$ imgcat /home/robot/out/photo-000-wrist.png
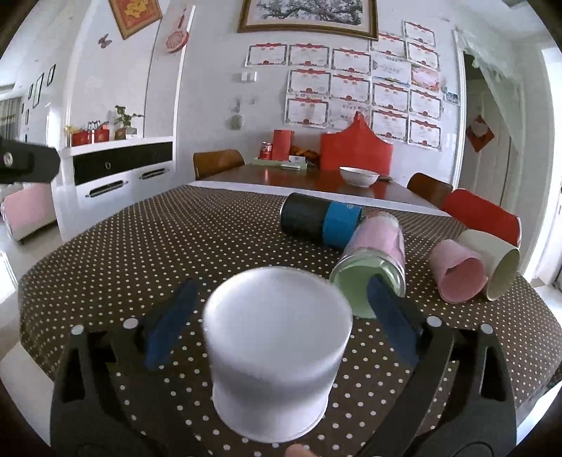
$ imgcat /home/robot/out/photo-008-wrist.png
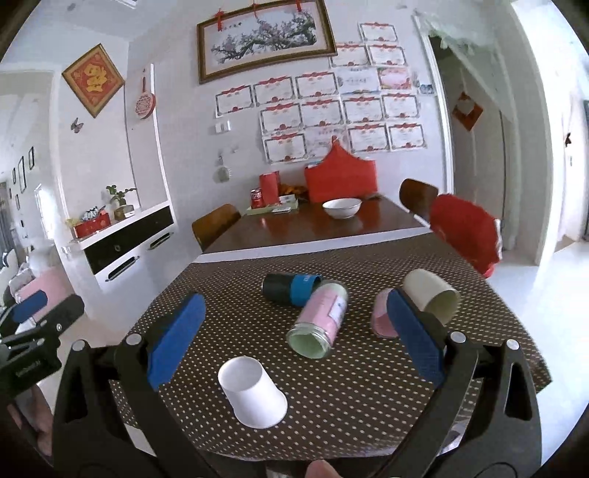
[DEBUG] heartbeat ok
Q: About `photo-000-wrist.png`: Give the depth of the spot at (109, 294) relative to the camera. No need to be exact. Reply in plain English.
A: The spot at (109, 294) appears at a camera distance of 16 centimeters.
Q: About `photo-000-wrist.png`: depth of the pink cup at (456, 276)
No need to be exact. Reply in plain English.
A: Seen from the camera, the pink cup at (456, 276) lies at a depth of 19 centimeters.
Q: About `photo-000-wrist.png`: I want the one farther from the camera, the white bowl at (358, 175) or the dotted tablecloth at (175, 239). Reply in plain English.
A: Looking at the white bowl at (358, 175) and the dotted tablecloth at (175, 239), the one further back is the white bowl.
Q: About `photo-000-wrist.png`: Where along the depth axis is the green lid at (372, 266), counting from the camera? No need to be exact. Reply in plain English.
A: Looking through the camera, the green lid at (372, 266) is about 16 centimeters away.
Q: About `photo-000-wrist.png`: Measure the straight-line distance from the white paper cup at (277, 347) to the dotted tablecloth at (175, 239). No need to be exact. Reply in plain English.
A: A straight line from the white paper cup at (277, 347) to the dotted tablecloth at (175, 239) would be 28 centimeters long.
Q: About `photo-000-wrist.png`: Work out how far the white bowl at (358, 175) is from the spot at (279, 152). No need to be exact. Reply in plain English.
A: The vector from the white bowl at (358, 175) to the spot at (279, 152) has a length of 59 centimeters.
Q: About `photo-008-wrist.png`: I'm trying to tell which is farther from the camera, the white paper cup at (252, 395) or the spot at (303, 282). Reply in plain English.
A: Seen from the camera, of the white paper cup at (252, 395) and the spot at (303, 282) the further one is the spot at (303, 282).
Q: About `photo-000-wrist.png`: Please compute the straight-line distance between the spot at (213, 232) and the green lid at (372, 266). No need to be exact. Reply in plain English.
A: The segment joining the spot at (213, 232) and the green lid at (372, 266) has a length of 24 centimeters.
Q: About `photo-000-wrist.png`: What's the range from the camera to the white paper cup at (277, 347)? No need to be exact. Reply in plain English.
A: The picture puts the white paper cup at (277, 347) at a depth of 6 centimeters.
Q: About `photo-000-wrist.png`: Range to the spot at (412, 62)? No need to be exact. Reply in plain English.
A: The camera sees the spot at (412, 62) at a depth of 100 centimeters.
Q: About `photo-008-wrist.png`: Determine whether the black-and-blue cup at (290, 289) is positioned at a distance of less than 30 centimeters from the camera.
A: no
